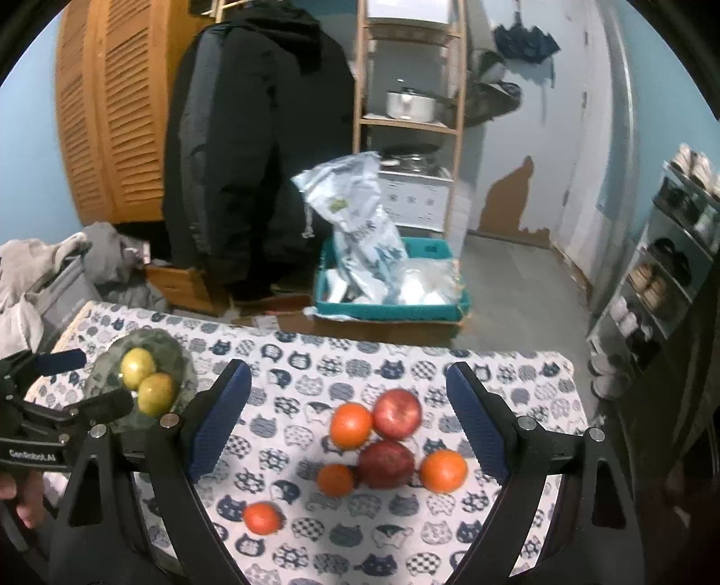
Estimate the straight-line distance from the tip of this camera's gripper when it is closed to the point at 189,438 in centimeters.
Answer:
8.2

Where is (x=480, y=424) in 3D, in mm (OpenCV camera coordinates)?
(44, 44, 77)

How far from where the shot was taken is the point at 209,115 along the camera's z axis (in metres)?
0.485

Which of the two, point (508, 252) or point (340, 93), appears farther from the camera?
point (508, 252)

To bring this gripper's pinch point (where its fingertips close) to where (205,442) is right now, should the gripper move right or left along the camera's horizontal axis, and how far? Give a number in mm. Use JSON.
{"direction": "left", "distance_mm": 45}

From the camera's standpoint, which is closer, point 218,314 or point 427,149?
point 427,149

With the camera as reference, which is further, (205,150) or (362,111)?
(362,111)

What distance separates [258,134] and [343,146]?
0.255m

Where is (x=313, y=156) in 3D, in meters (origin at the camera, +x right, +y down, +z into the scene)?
(-0.083, -0.323, 0.609)

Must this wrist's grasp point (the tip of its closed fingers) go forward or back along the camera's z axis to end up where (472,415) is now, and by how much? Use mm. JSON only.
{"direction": "back", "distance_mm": 46}

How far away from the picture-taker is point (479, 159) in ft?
3.046

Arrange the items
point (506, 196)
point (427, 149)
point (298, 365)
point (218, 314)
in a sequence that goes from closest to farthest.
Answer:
point (298, 365) → point (427, 149) → point (218, 314) → point (506, 196)

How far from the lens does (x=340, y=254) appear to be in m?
0.642

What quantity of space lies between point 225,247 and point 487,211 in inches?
59.46

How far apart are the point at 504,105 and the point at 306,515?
1.006 m

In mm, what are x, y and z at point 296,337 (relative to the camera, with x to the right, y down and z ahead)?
(-89, 80, 471)

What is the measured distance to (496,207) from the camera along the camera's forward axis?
4.877 ft

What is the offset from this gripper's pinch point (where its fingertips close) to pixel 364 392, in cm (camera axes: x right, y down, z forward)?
(2.4, 12.1, 28.5)

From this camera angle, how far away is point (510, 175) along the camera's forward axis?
133.8cm

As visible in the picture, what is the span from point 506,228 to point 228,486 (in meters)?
1.865

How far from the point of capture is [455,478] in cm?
26.6

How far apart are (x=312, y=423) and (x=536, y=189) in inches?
69.19

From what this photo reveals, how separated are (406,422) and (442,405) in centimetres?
9.7

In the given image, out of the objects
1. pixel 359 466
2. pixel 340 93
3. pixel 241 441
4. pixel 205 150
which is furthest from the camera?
pixel 340 93

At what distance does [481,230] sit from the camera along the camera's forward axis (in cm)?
160.3

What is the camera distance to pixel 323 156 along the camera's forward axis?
635 mm

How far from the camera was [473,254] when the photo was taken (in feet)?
4.776
